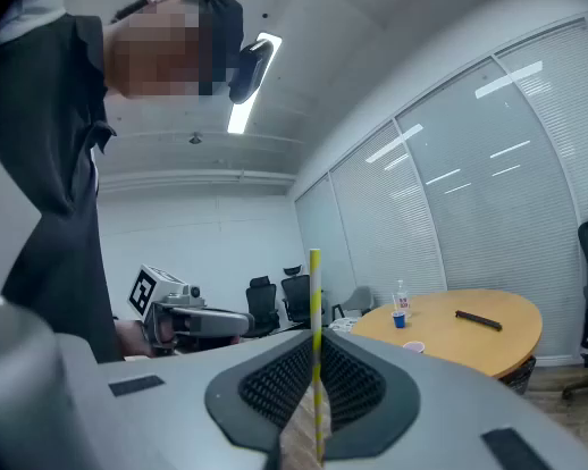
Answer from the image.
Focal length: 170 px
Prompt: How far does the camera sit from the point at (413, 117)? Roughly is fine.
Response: 116 centimeters

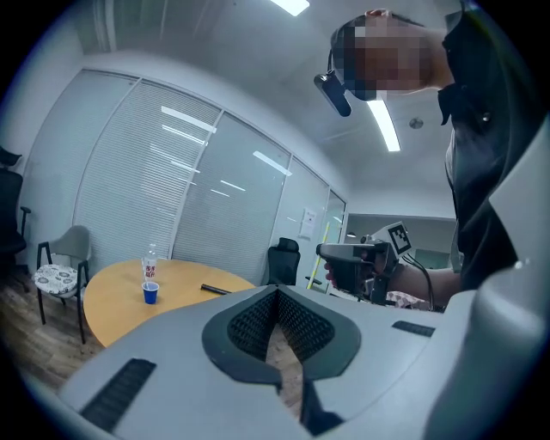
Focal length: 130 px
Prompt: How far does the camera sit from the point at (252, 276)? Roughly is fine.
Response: 156 centimeters

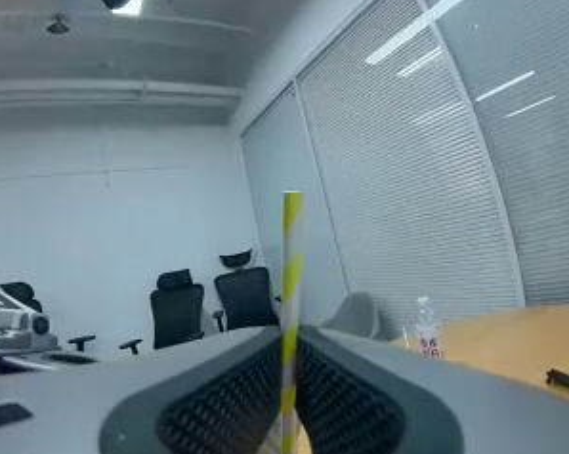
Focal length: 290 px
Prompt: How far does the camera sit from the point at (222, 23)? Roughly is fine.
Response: 208 centimeters

